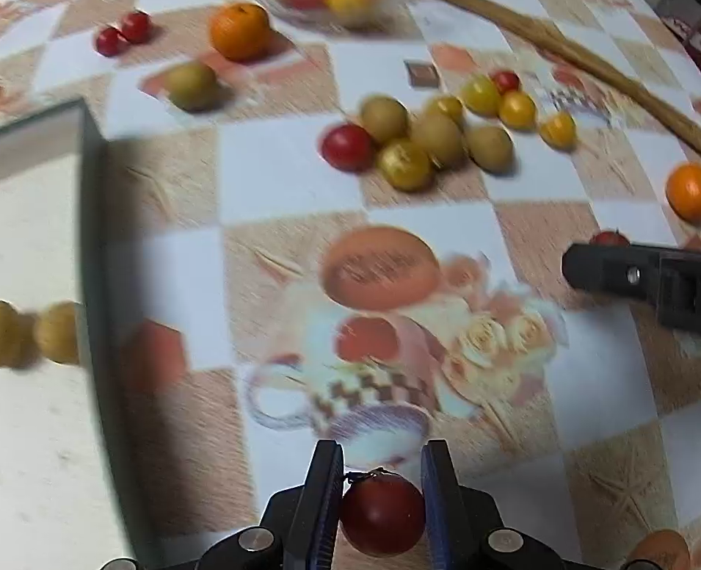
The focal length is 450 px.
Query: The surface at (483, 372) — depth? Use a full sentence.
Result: The surface at (483, 372) lies at roughly 18.4 cm from the camera.
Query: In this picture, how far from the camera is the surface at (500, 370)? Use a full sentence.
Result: The image puts the surface at (500, 370) at a depth of 18.5 cm.
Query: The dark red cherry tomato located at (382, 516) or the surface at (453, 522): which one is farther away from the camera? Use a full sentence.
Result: Of the dark red cherry tomato located at (382, 516) and the surface at (453, 522), the camera is farther from the dark red cherry tomato located at (382, 516).
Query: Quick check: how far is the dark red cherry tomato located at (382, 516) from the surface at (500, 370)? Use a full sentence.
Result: The Euclidean distance from the dark red cherry tomato located at (382, 516) to the surface at (500, 370) measures 10.4 cm.
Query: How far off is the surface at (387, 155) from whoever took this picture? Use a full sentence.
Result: From the viewpoint of this photo, the surface at (387, 155) is 20.2 cm away.
